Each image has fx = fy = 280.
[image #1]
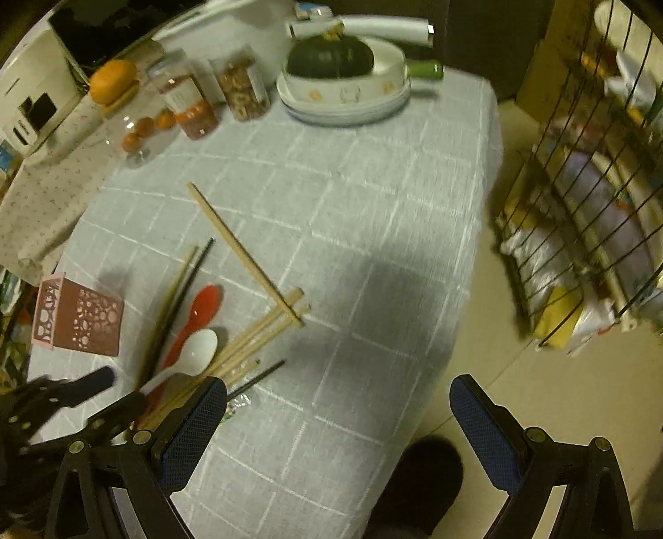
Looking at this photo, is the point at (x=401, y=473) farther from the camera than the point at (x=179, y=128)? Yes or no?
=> No
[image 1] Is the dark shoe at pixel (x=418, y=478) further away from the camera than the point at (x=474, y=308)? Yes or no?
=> No
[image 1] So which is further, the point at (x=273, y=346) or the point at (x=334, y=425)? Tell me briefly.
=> I'd go with the point at (x=273, y=346).
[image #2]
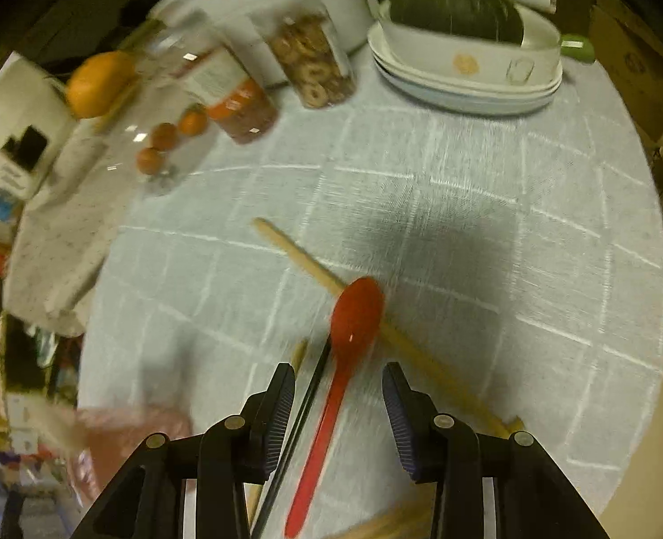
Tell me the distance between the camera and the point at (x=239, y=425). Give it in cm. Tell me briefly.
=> I'd say 7.0cm.
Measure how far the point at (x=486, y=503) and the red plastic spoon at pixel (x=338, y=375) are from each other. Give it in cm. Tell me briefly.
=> That's roughly 12.3cm.
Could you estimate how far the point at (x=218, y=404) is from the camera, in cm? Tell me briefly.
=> Roughly 17.0cm.
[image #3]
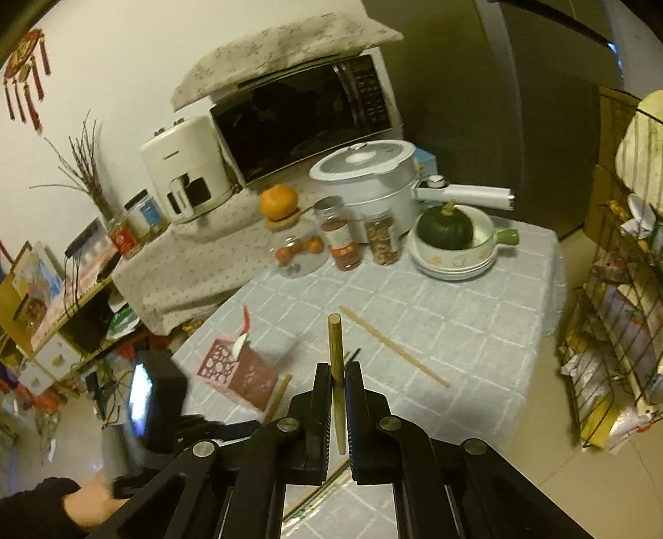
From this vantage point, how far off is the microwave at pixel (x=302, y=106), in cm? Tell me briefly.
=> 61.5cm, roughly.
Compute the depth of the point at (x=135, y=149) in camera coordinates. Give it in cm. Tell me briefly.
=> Maybe 77.2cm.
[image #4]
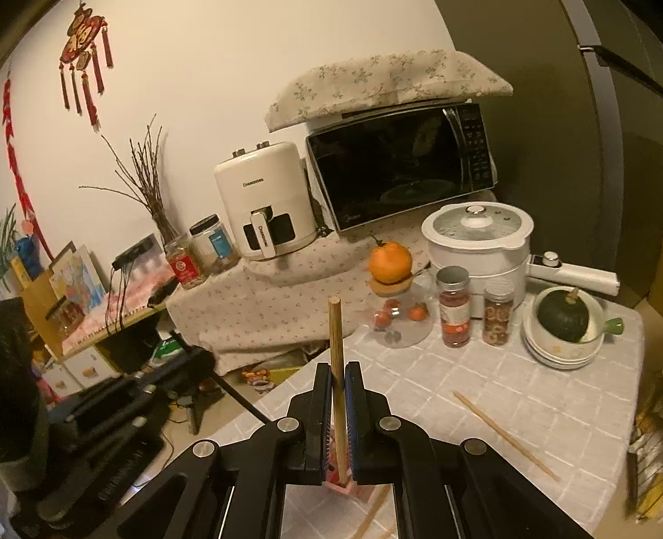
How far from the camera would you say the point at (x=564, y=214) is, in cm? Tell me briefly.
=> The camera is 55.0cm from the point at (x=564, y=214).
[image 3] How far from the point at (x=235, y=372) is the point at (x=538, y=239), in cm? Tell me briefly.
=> About 60.8cm apart.
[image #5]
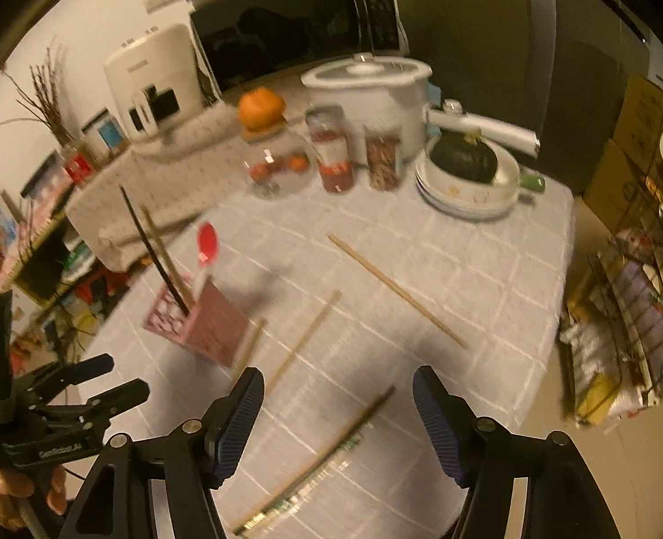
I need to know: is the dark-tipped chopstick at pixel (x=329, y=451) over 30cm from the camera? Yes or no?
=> No
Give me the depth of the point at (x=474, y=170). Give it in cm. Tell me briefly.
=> Looks like 31.9cm.
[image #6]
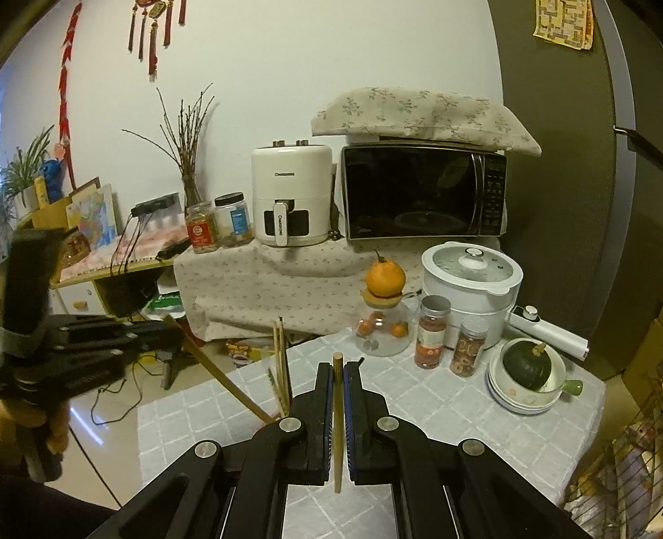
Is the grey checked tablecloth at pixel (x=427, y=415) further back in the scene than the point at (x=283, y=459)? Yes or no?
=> Yes
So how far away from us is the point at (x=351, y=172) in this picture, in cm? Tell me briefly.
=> Roughly 63.6cm.
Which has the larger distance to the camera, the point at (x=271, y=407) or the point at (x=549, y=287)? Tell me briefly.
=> The point at (x=549, y=287), by depth.
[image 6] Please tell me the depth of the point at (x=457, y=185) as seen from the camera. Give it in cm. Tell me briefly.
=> I'd estimate 63.4cm.
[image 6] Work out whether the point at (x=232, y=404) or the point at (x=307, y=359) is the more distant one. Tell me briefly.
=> The point at (x=307, y=359) sits farther back.
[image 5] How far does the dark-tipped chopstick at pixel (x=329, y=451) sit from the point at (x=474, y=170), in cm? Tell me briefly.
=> About 38.3cm apart.
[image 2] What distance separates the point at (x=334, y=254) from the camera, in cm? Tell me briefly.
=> Approximately 17.4cm.
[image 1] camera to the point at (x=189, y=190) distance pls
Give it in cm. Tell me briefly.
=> Maybe 30.7cm.
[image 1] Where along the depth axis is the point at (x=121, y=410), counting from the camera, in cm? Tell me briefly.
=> The depth is 11.8cm.
